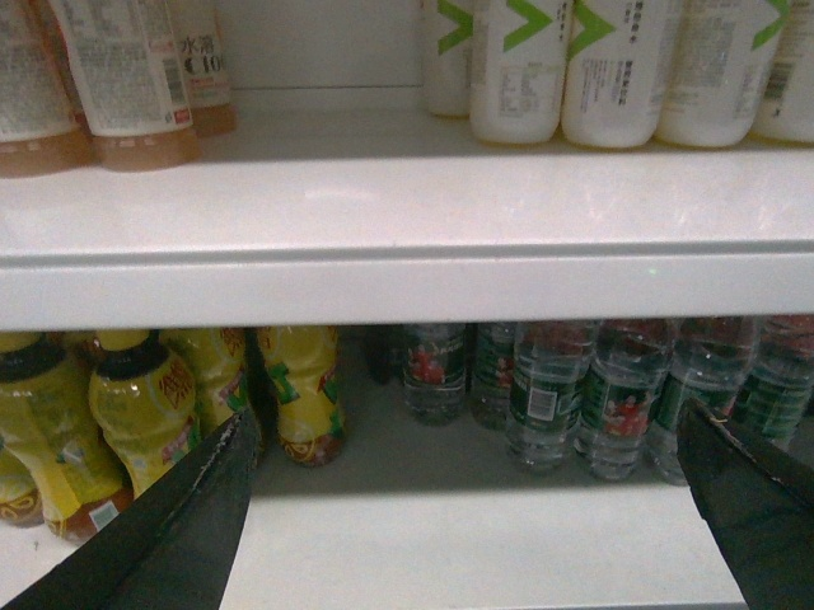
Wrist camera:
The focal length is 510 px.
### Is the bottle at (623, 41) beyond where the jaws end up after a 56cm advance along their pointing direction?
No.

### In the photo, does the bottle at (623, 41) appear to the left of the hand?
No.

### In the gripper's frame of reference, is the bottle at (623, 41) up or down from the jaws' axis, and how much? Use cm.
up 6.1

